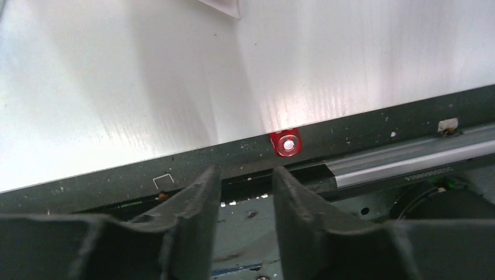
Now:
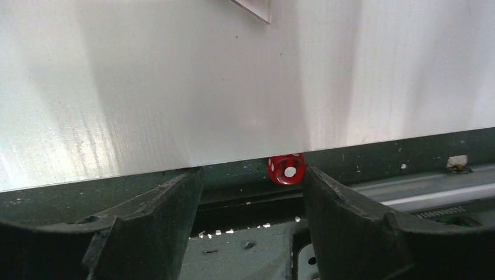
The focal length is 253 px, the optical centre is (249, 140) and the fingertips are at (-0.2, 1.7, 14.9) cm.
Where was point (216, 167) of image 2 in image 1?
[217, 149]
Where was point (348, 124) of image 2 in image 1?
[326, 100]
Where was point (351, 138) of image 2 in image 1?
[332, 112]
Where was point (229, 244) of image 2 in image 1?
[234, 214]
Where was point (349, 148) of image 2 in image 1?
[333, 121]
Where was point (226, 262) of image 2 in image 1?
[234, 230]
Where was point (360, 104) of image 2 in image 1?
[335, 80]
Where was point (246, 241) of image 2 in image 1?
[248, 211]
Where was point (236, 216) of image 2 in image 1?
[238, 189]
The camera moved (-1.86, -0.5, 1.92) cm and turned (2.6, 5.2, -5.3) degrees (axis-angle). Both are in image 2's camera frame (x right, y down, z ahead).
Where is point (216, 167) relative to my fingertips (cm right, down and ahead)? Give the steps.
In image 1: (217, 149)
Lens distortion: small
With the camera's turn undone = (217, 149) rotated by (-2.6, -5.2, 5.3) degrees = (192, 157)
Shift in x = 192 - 216 = -24 px
Pixels from centre = 192 - 249 = -57 px
Depth = (focal length * move right - pixels from centre * move ahead) / shift = (253 * (-1.86) - (-57) * 1.92) / (-24) = (-470.58 - (-109.44)) / (-24) = -361.14 / (-24) = 15.0 cm
Right of the camera = (x - centre x) * depth / focal length = (216 - 249) * 15.0 / 253 = -2.0 cm
Down from the camera = (y - centre y) * depth / focal length = (167 - 140) * 15.0 / 253 = 1.6 cm
From the fingertips = (right, down, depth) - fingertips = (-2.0, 1.6, 15.0) - (-0.2, 1.7, 14.9) = (-1.8, -0.1, 0.1) cm
Between the fingers? yes
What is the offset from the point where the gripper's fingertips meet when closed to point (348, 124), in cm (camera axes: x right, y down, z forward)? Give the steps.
In image 1: (326, 100)
Lens distortion: small
With the camera's turn undone = (326, 100) rotated by (-2.6, -5.2, 5.3) degrees = (304, 118)
Shift in x = 304 - 348 = -44 px
Pixels from centre = 304 - 249 = 55 px
Depth = (focal length * move right - pixels from centre * move ahead) / shift = (253 * (-1.86) - 55 * 1.92) / (-44) = (-470.58 - 105.6) / (-44) = -576.18 / (-44) = 13.1 cm
Right of the camera = (x - centre x) * depth / focal length = (348 - 249) * 13.1 / 253 = 5.1 cm
Down from the camera = (y - centre y) * depth / focal length = (124 - 140) * 13.1 / 253 = -0.8 cm
From the fingertips = (right, down, depth) - fingertips = (5.1, -0.8, 13.1) - (-0.2, 1.7, 14.9) = (5.3, -2.5, -1.8) cm
Between the fingers? no
